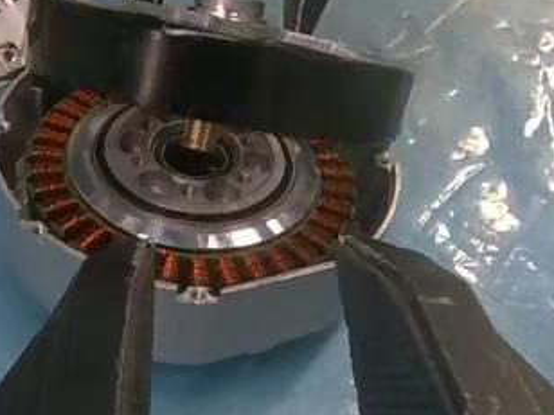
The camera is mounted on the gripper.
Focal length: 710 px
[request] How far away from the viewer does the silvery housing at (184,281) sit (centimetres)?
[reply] The silvery housing at (184,281) sits about 14.0 centimetres away.
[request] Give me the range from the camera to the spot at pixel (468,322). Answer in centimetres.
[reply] Roughly 7.5 centimetres.
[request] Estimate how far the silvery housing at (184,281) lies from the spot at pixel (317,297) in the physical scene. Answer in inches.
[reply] roughly 1.1 inches
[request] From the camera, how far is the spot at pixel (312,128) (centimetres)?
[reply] Approximately 12.6 centimetres.
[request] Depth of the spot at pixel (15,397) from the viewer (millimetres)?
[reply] Depth: 63 millimetres.
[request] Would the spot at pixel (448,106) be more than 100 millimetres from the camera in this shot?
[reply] Yes
